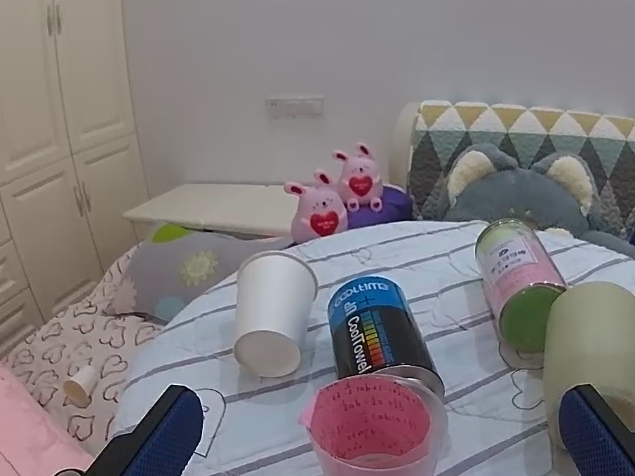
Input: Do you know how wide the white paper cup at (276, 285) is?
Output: That'd be about 5.7 cm.
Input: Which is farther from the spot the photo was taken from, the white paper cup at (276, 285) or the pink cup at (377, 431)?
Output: The white paper cup, by depth.
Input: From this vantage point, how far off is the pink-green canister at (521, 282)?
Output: Estimated at 31.8 cm.
